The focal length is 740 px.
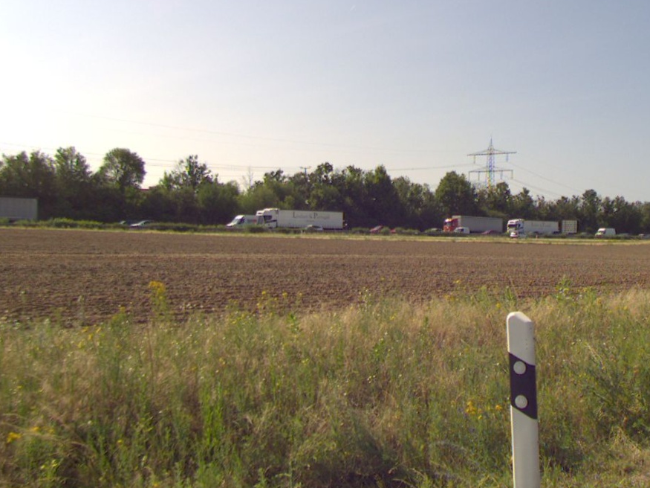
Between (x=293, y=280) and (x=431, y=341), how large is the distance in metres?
8.39

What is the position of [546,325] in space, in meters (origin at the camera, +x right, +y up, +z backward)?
(2.56, -0.90, -8.36)

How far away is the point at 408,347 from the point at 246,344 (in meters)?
1.64

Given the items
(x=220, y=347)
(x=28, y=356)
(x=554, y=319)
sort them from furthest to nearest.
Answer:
(x=554, y=319)
(x=220, y=347)
(x=28, y=356)

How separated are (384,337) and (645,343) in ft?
9.25

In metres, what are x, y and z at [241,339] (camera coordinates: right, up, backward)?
(-0.71, -0.79, -6.41)

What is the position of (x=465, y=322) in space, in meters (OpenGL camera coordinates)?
(1.49, -0.80, -7.73)

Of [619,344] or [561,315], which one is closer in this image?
[619,344]

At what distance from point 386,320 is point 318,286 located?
6965 millimetres

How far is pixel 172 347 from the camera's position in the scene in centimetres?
624

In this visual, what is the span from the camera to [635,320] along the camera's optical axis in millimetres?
8442

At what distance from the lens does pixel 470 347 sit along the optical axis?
22.5 ft

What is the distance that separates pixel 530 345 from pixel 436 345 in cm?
108

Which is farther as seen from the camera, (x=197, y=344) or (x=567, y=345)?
(x=567, y=345)

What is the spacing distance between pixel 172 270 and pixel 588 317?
1062 centimetres

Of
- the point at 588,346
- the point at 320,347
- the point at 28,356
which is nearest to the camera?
the point at 28,356

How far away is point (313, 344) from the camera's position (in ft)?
23.2

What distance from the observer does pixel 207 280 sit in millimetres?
14800

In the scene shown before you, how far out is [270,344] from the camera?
6.64 metres

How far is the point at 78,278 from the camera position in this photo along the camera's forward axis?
47.3 ft

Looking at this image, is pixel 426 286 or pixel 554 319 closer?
pixel 554 319

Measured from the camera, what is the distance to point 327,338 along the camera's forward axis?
6.98 metres

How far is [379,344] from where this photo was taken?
260 inches
